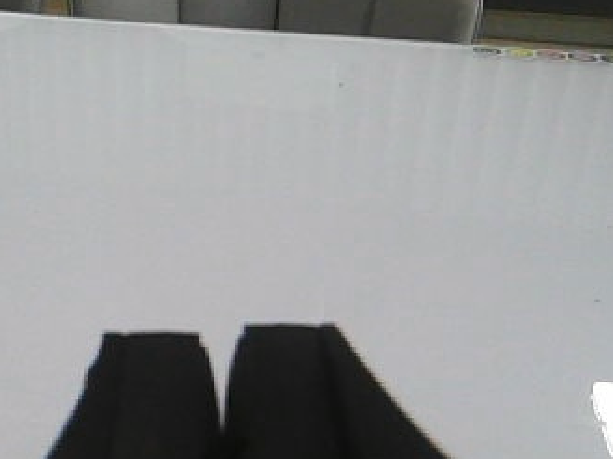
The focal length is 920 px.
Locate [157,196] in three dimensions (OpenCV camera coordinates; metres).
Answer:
(-0.091, -0.020, 0.558)

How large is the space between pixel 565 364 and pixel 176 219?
0.728ft

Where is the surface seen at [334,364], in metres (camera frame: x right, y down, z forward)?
(0.003, 0.015, 0.103)

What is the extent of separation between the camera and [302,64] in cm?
79.0

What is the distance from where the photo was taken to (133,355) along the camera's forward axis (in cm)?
10.2

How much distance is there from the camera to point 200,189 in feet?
1.873

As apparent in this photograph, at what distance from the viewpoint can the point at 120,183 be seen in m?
0.568

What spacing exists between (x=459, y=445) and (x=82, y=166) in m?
0.306

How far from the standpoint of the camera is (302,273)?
19.66 inches

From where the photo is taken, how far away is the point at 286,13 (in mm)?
1153

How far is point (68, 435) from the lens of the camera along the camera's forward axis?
8.8 cm

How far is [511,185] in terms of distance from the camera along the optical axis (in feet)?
2.021

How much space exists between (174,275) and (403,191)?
0.178 metres

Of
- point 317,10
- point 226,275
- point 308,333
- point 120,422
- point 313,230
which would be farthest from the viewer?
point 317,10

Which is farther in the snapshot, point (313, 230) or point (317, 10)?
point (317, 10)

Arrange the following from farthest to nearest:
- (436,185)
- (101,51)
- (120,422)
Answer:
(101,51)
(436,185)
(120,422)

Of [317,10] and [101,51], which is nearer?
[101,51]

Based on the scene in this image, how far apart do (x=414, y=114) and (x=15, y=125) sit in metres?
0.298

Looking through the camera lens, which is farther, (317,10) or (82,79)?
(317,10)

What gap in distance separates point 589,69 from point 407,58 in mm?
156

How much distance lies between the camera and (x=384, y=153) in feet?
2.109

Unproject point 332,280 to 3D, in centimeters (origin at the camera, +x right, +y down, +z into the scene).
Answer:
(1.3, 2.7, 49.5)

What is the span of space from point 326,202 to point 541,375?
178 mm
